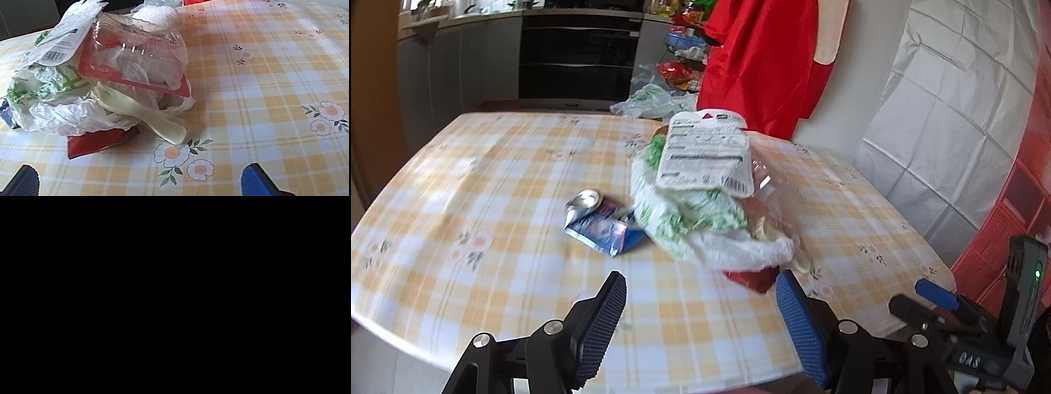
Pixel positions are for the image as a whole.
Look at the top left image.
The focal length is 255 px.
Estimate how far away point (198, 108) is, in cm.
31.8
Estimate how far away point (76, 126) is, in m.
0.249
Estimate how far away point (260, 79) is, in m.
0.338
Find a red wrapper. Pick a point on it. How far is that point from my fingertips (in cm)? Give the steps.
Where the fingertips would meet: at (143, 167), depth: about 12.9 cm
Red wrapper: at (99, 142), depth: about 26.2 cm
Forward = object depth - fingertip depth = 26.2 - 12.9 = 13.3 cm
Right of the fingertips: about -4.5 cm
Down from the fingertips: about 1.1 cm
Distance = sqrt(forward^2 + right^2 + down^2) = sqrt(13.3^2 + (-4.5)^2 + 1.1^2) = 14.1 cm
